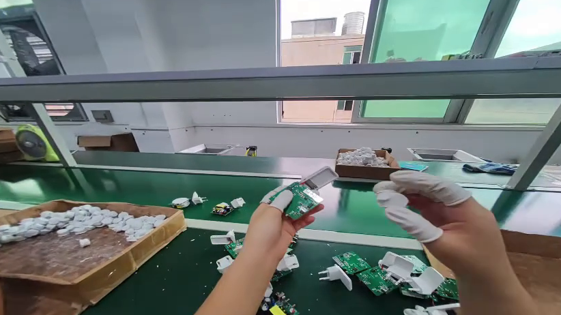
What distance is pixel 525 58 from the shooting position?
1.053 feet

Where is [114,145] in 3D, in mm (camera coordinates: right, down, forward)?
(-2133, -195, 2826)

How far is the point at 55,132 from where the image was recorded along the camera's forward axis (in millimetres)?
1153

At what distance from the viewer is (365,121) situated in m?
2.404

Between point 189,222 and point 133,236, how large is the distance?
0.128 meters

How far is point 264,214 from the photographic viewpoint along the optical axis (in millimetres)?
228

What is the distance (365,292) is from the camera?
309mm

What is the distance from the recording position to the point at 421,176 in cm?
15.1

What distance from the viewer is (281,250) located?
0.718ft

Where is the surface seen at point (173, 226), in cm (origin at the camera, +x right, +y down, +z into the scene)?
(-24.8, 21.3, 46.8)

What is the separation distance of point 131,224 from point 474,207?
66.1 centimetres

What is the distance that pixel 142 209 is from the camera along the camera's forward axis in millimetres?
555

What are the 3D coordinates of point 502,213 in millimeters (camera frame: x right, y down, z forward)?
(903, 300, 831)

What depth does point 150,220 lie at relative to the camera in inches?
20.43

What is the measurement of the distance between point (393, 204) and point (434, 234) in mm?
37
